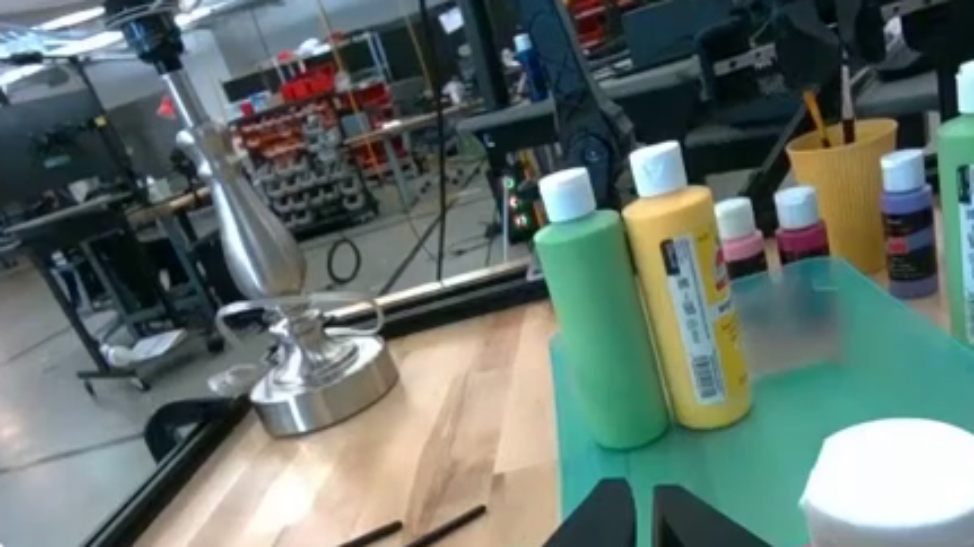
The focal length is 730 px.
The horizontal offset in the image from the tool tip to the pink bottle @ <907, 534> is 3.6 centimeters right.
